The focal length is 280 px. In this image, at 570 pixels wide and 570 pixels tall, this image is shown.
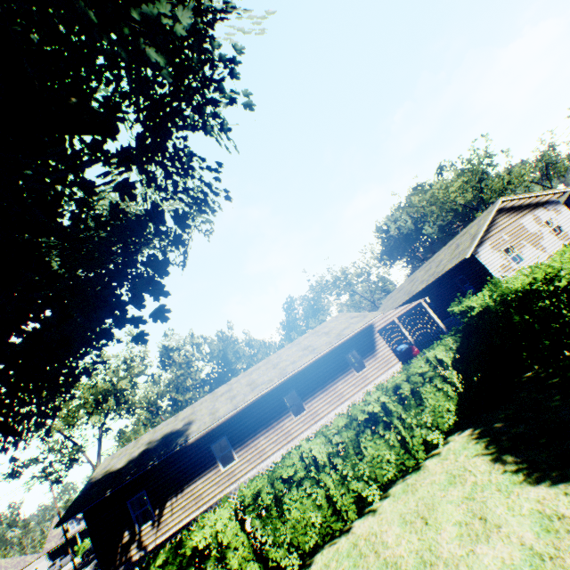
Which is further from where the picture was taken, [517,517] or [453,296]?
[453,296]

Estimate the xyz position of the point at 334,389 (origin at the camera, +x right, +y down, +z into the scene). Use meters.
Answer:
(3.24, 6.86, 18.69)

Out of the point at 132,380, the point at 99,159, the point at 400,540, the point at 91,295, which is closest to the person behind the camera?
the point at 400,540

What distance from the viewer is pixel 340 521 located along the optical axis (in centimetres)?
758

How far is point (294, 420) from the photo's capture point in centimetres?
1778

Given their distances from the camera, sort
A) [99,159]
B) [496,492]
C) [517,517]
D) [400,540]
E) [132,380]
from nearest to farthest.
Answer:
[517,517]
[496,492]
[400,540]
[99,159]
[132,380]

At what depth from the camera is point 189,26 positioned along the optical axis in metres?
5.12

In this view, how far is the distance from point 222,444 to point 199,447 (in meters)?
10.0

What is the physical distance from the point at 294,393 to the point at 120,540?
16.3 meters

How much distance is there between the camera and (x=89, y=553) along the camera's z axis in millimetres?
38031

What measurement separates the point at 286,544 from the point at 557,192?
30792mm

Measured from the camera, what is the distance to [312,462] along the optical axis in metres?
7.88

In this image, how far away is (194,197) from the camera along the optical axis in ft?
27.0

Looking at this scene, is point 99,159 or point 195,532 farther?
point 195,532

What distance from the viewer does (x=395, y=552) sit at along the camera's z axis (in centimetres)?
579

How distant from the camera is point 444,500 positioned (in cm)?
632

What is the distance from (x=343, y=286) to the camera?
65.9 metres

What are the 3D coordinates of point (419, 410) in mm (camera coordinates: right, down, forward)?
(4119, 3845, 8758)

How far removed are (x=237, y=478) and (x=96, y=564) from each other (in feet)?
49.8

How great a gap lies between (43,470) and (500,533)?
3553 centimetres

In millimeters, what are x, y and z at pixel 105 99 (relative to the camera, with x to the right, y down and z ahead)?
(-5367, -5554, 8523)

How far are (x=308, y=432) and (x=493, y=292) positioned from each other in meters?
13.9

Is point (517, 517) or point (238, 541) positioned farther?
point (238, 541)
